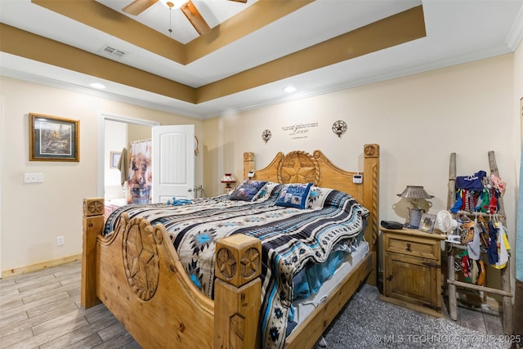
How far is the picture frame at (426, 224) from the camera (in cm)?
217.0
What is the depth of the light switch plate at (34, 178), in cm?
283.6
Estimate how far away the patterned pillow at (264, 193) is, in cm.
305.9
